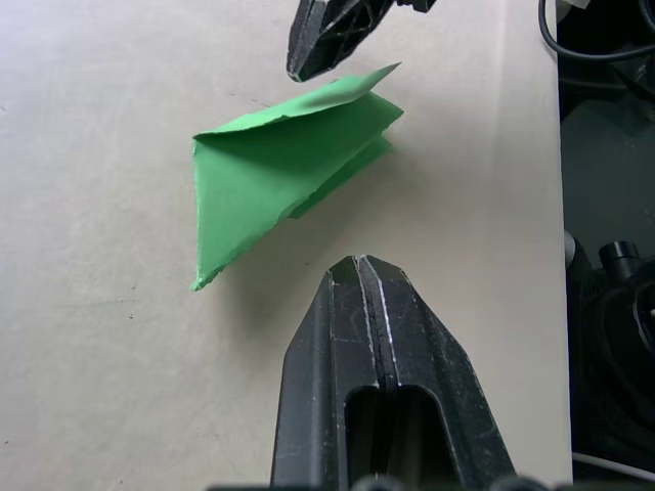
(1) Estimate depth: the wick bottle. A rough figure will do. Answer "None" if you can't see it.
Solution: None
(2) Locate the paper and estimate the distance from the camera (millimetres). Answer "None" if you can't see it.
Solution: [287, 164], 168 mm
